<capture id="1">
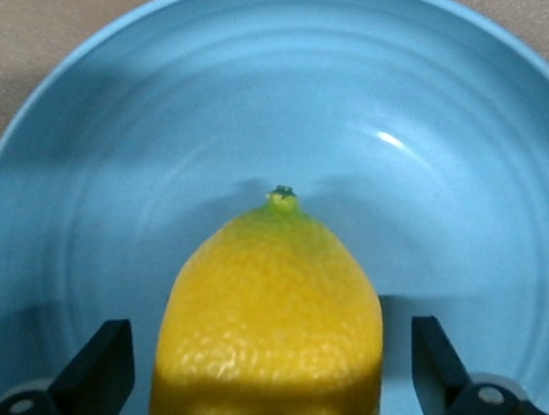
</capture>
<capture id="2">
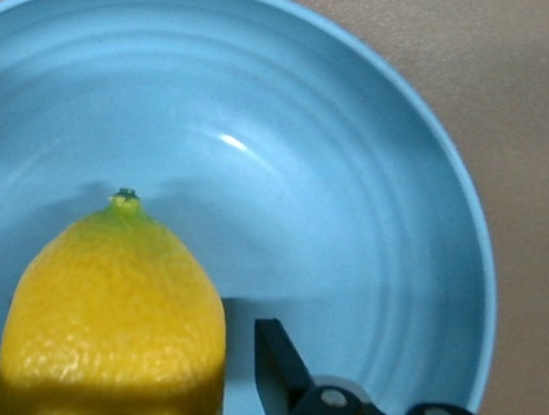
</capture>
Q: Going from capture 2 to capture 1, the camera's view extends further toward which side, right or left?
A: Left
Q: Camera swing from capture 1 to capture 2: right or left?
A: Right
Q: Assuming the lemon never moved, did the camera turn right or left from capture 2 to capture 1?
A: Left
